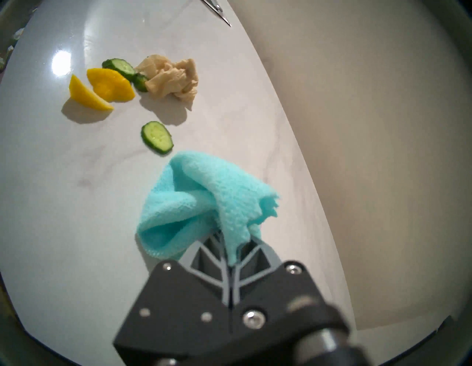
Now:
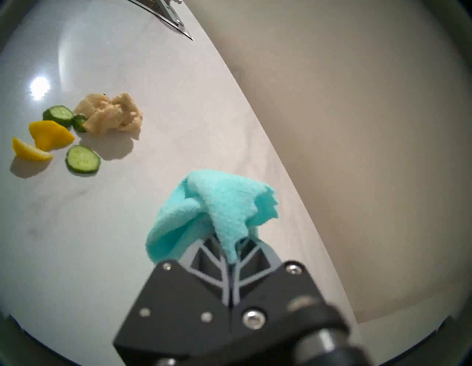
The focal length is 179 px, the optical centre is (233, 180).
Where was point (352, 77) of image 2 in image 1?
[382, 83]
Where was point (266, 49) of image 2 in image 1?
[299, 44]
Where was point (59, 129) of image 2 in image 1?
[122, 82]
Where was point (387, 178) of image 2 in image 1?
[404, 188]
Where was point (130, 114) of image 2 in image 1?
[191, 81]
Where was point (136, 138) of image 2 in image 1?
[189, 109]
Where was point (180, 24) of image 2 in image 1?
[219, 9]
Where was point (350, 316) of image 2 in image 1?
[350, 318]
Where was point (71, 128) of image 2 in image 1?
[132, 84]
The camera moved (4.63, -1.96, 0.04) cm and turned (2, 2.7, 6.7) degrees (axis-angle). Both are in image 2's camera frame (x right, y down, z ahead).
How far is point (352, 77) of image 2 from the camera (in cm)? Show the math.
In image 1: (382, 83)
Lens distortion: too large to triangulate
Depth ≈ 72.5 cm
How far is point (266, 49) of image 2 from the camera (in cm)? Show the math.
In image 1: (299, 44)
Lens distortion: too large to triangulate
Depth ≈ 86.9 cm
